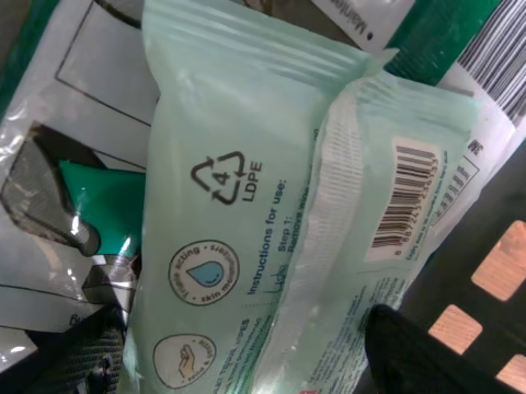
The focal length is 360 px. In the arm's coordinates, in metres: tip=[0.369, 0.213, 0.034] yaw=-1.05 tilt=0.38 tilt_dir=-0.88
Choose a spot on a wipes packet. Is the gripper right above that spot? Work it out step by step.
Wipes packet: at (250, 220)
Where the gripper would land: (237, 323)
Error right in the picture ≈ -0.002 m
Error up in the picture ≈ 0.037 m
Picture right, in the arm's axes = (cos(yaw), sin(yaw)) = (cos(-1.05), sin(-1.05)) = (0.498, -0.867)
Picture up, in the arm's axes = (-sin(yaw), cos(yaw)) = (0.867, 0.498)
Move = error right × picture right + error up × picture up = -0.002 × (0.498, -0.867) + 0.037 × (0.867, 0.498) = (0.031, 0.020) m
Goal = tip + move = (0.369, 0.213) + (0.031, 0.020) = (0.400, 0.233) m
Distance to move = √(0.031² + 0.020²) = 0.037 m
Lined up (within 0.02 m)? 0.037 ≥ 0.02, so no
